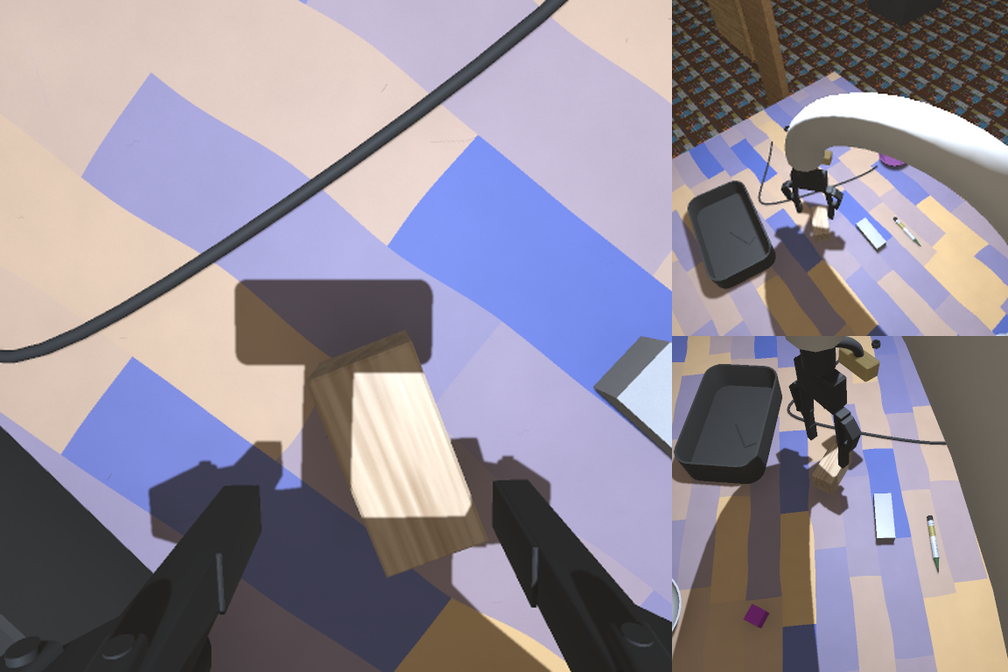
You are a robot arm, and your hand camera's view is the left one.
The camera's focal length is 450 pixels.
Operator: What's the range from the camera to point (629, 42)? Answer in cm. Answer in a sentence.
Robot: The depth is 17.7cm.
Operator: Can you tell how far point (637, 394) is from the camera? Answer in cm. Tell me briefly.
Robot: Roughly 17.3cm.
Operator: Work out how far the block @ (395, 454) is from the camera's viewpoint. Answer in cm. Answer in a sentence.
Robot: That's 16.3cm.
Operator: distance from camera to point (441, 83)? Answer in cm. Tell me briefly.
Robot: Estimated at 18.7cm.
